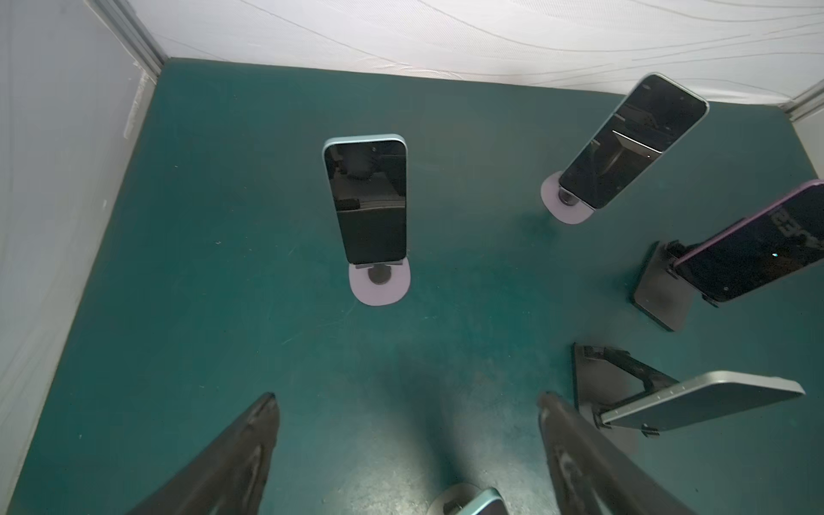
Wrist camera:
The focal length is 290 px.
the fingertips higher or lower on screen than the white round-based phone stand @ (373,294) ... lower
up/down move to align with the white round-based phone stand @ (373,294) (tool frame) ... down by 13.9 cm
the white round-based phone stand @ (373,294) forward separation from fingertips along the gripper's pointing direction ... 26.0 cm
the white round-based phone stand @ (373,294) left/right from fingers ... left by 4.2 cm
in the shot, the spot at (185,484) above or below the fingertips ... below
